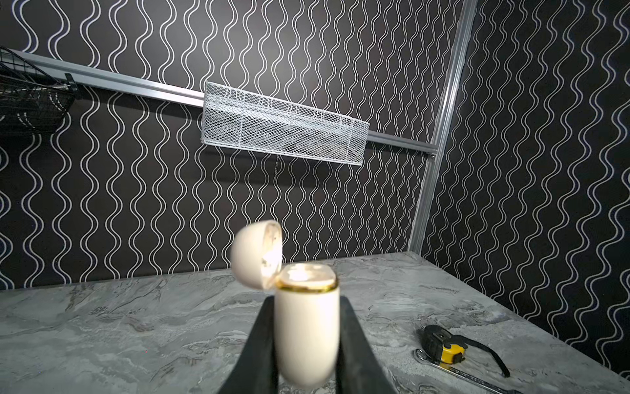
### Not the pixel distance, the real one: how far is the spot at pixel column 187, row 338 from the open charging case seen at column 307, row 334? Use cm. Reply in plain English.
42.6 cm

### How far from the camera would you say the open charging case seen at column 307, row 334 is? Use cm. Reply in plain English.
Maybe 6.4 cm.

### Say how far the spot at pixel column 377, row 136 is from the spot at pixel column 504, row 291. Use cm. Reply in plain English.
Roughly 58.5 cm.

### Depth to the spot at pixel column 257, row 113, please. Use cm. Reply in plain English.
Roughly 44.1 cm from the viewpoint.

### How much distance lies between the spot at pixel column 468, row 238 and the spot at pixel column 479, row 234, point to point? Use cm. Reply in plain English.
About 3.9 cm apart.

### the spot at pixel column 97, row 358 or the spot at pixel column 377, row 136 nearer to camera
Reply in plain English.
Going with the spot at pixel column 97, row 358.

